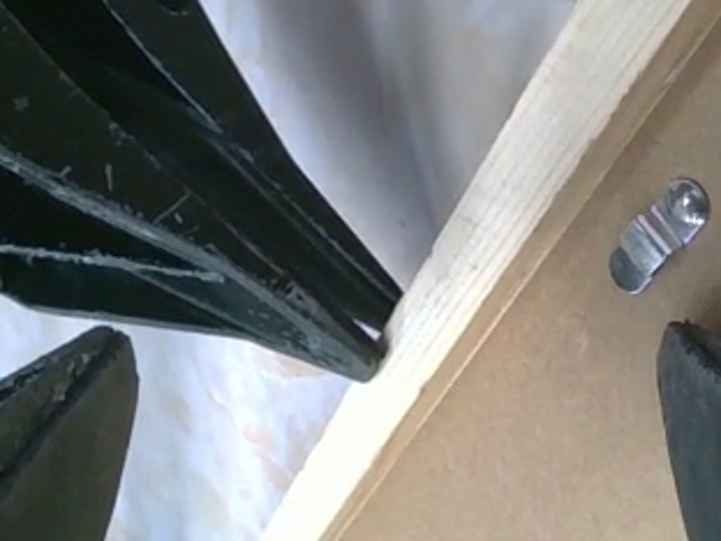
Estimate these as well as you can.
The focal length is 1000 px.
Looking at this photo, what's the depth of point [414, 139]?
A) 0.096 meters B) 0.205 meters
B)
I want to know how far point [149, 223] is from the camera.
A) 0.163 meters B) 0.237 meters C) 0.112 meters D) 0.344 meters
A)
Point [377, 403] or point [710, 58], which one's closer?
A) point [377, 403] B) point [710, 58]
B)
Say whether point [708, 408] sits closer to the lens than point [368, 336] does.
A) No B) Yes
B)
